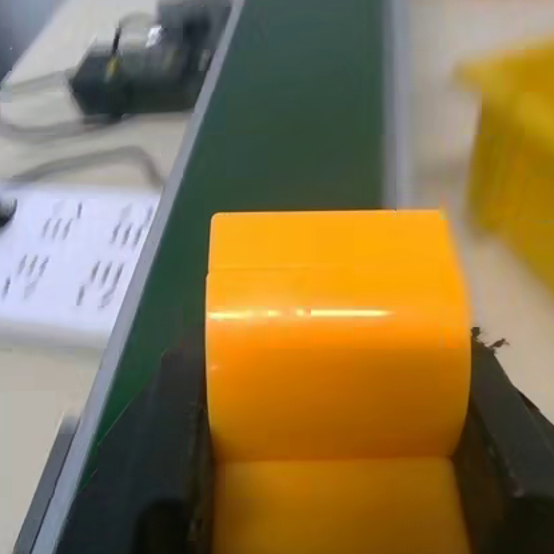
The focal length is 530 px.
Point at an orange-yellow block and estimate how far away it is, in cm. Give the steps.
Pixel: (338, 311)
Edges: (207, 338), (469, 333)
Apparent size = √((469 − 207)² + (338 − 333)²) = 262 px
True size ≈ 3.3 cm
Depth = focal length × true size / apparent size = 530 × 3.3 / 262 = 6.7 cm
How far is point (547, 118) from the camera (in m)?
0.193
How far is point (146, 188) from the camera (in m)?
0.319
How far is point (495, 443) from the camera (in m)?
0.063
